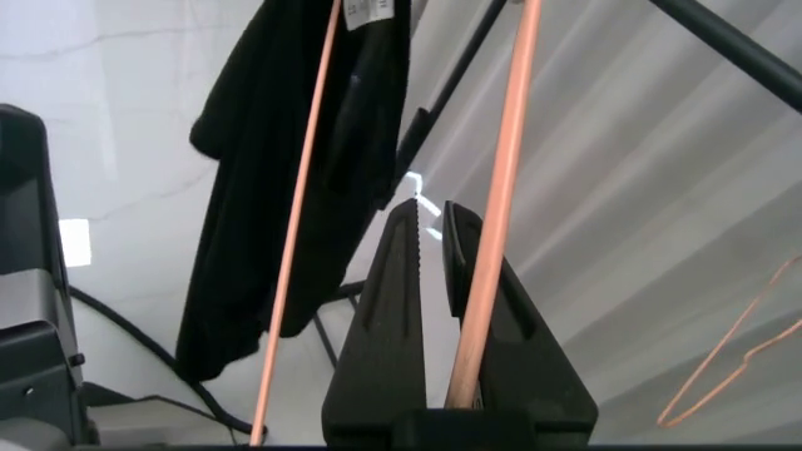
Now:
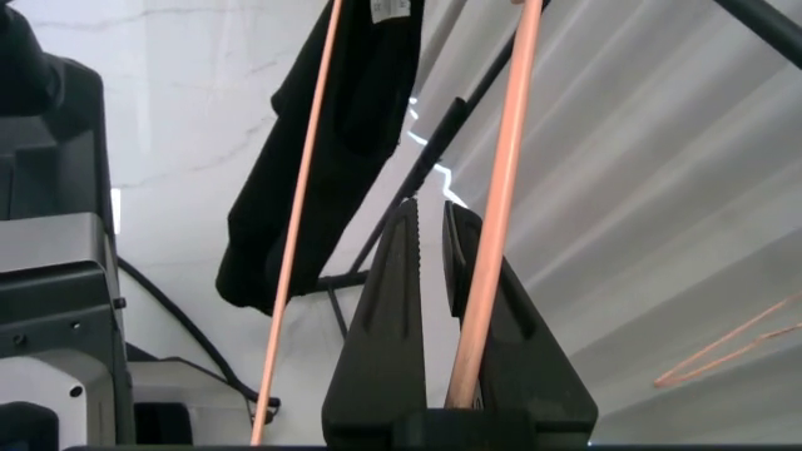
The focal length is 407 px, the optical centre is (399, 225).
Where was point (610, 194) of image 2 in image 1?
[579, 189]
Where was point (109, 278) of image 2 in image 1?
[63, 335]
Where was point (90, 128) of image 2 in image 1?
[34, 176]
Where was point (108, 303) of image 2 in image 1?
[63, 363]
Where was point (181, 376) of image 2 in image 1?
[161, 415]
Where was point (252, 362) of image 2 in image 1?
[239, 395]
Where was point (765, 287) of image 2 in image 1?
[730, 268]
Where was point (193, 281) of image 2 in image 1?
[167, 313]
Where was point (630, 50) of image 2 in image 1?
[586, 48]
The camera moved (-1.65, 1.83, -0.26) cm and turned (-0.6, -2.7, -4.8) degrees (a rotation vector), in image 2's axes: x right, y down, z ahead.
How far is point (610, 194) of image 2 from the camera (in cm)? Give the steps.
Match in image 1: (579, 189)
Lens distortion: small
Corrected for the turn = (579, 189) rotated by (0.6, 2.7, 4.8) degrees = (605, 200)
Disparity in y = 200 − 194 = 6 px, too small to triangulate
Depth ≈ 115.7 cm
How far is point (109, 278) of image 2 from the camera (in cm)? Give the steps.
Match in image 1: (63, 335)
Lens distortion: too large to triangulate
Depth ≈ 33.1 cm
